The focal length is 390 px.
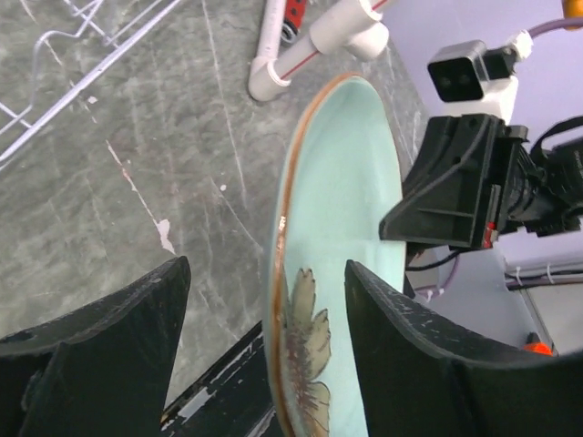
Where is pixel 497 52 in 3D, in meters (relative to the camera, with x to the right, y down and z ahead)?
(0.155, -0.125, 0.297)

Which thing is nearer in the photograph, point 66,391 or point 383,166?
point 66,391

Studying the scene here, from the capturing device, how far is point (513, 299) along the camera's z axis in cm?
79.5

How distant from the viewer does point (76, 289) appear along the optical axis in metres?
0.292

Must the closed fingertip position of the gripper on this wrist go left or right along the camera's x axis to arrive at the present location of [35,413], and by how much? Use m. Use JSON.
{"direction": "left", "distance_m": 0.030}

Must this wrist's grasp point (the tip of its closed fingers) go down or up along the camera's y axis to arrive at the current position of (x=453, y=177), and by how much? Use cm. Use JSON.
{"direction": "up", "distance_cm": 4.9}

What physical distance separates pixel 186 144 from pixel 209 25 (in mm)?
160

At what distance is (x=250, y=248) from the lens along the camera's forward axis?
1.339 feet

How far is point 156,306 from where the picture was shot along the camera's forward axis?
0.110m

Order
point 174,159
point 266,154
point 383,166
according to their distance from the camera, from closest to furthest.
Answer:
1. point 383,166
2. point 174,159
3. point 266,154

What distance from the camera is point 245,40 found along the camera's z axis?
1.575ft

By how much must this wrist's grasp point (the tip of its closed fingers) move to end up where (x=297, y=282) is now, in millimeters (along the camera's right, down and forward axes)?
(12, 8, 14)

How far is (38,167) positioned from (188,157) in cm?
13.1

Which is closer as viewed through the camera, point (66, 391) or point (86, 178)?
point (66, 391)

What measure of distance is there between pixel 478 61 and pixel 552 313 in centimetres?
78.2

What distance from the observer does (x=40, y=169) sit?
29.6cm

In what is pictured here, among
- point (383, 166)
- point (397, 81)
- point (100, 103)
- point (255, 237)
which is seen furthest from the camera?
point (397, 81)

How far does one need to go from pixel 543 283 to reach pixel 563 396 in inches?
33.74

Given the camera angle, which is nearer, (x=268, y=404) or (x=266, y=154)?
(x=268, y=404)

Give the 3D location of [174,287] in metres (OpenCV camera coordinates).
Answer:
(-0.039, 0.023, 0.128)

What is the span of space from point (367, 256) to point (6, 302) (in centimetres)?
24.7

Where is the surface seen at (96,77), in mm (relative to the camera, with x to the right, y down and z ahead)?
(-148, -106, 292)

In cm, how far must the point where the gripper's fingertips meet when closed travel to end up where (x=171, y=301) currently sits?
3.8

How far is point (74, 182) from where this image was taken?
0.311 metres

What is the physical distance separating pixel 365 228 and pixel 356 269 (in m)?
0.126

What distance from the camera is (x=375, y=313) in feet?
0.330

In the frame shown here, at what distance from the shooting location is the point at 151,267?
33.5cm
